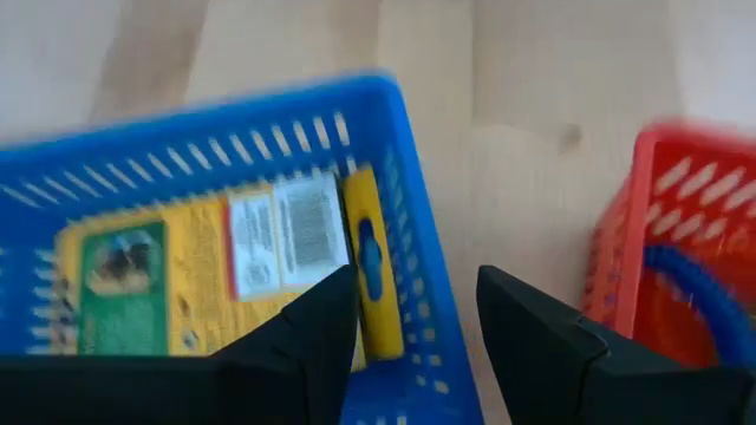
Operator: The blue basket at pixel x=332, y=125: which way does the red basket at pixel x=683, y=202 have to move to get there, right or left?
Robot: Left
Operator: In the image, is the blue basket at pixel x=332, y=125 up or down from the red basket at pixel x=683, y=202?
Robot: Up
